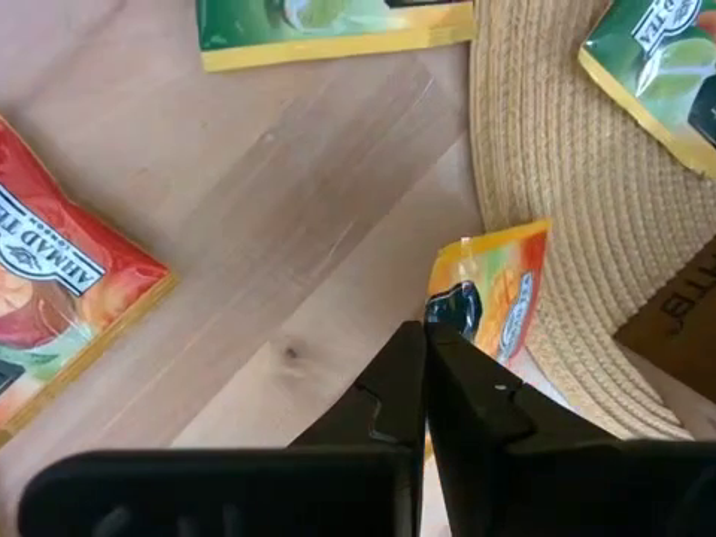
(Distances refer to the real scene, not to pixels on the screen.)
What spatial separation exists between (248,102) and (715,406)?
16.6cm

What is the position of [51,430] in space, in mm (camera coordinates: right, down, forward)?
(-94, 50, 155)

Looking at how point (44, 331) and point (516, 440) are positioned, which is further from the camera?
point (44, 331)

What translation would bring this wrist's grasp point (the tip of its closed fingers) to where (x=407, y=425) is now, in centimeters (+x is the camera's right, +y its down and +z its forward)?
(-1.1, 0.3, -4.5)

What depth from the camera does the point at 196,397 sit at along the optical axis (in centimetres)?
16.1

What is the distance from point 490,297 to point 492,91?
0.206ft

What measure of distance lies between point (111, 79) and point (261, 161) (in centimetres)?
4.3

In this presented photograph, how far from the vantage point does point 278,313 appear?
15.7cm

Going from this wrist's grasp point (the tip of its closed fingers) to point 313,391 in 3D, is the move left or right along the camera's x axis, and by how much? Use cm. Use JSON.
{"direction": "left", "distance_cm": 3.2}

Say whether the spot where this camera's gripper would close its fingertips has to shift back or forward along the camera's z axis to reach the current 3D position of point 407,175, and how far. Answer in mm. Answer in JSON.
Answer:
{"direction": "forward", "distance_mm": 43}

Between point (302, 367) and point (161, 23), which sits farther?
point (302, 367)

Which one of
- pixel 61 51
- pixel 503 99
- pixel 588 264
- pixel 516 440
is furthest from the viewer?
pixel 588 264

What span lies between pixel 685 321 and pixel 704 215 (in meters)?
0.043

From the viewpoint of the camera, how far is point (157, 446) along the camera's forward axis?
163mm

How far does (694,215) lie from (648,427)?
3.67 inches

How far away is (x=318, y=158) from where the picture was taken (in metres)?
0.145

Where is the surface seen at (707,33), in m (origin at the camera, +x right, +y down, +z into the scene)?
(0.113, -0.076, 0.148)

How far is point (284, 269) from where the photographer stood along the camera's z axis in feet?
0.502

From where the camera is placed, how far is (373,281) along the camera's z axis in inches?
6.28

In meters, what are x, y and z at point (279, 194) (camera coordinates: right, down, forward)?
(-0.023, -0.022, 0.146)

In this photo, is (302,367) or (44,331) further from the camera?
(302,367)

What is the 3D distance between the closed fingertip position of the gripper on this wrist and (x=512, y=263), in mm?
54

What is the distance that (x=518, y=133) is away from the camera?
0.150 metres

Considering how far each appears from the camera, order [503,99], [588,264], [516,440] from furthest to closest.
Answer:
1. [588,264]
2. [503,99]
3. [516,440]

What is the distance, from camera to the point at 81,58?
126 millimetres

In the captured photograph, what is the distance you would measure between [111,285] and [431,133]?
0.103m

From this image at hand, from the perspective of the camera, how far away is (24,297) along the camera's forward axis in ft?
0.450
